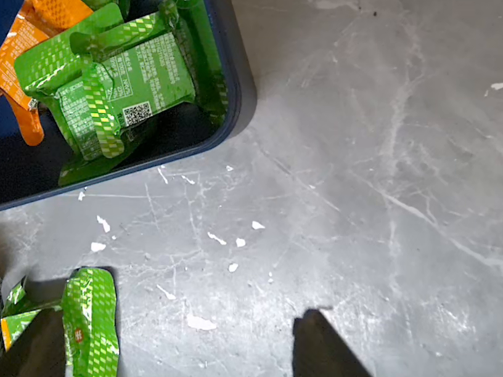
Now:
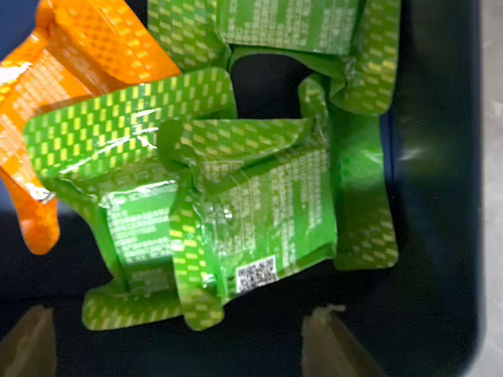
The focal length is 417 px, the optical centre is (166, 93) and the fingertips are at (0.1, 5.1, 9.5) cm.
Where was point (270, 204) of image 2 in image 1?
[139, 67]
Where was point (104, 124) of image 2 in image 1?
[57, 53]
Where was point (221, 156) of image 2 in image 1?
[111, 47]
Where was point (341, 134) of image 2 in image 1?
[193, 30]
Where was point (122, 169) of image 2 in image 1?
[67, 75]
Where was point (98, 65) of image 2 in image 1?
[54, 23]
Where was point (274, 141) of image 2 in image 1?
[139, 32]
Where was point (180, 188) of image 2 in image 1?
[89, 70]
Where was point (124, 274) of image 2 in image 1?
[77, 145]
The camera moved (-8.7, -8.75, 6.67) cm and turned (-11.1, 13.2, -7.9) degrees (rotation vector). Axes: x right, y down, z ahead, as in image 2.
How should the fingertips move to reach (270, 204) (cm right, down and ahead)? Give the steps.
Same point in image 1: (139, 67)
Lens distortion: small
Corrected for the turn = (139, 67) rotated by (11.1, -13.2, 7.9) degrees = (47, -30)
Parallax in y = -30 - 204 = -234 px
Pixels from centre = -30 - 93 = -123 px
Depth = (focal length * move down - pixels from centre * move ahead) / parallax = (417 * (-8.75) - (-123) * 6.67) / (-234) = (-3648.75 - (-820.41)) / (-234) = -2828.34 / (-234) = 12.1 cm
Right of the camera ~ 3.0 cm
Down from the camera ~ 3.0 cm
From the fingertips = (right, down, depth) - fingertips = (3.0, 3.0, 12.1) - (0.1, 5.1, 9.5) = (2.9, -2.1, 2.6) cm
Would the fingertips close on that exact spot? no
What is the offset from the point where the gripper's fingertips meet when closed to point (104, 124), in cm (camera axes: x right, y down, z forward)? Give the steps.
Same point in image 1: (57, 53)
Lens distortion: small
Corrected for the turn = (57, 53) rotated by (11.1, -13.2, 7.9) degrees = (-48, -64)
Parallax in y = -64 - 124 = -188 px
Pixels from centre = -64 - 93 = -157 px
Depth = (focal length * move down - pixels from centre * move ahead) / parallax = (417 * (-8.75) - (-157) * 6.67) / (-188) = (-3648.75 - (-1047.19)) / (-188) = -2601.56 / (-188) = 13.8 cm
Right of the camera = (x - centre x) * depth / focal length = (104 - 166) * 13.8 / 417 = -2.1 cm
Down from the camera = (y - centre y) * depth / focal length = (124 - 93) * 13.8 / 417 = 1.0 cm
From the fingertips = (right, down, depth) - fingertips = (-2.1, 1.0, 13.8) - (0.1, 5.1, 9.5) = (-2.2, -4.1, 4.3) cm
Would the fingertips close on that exact spot? no
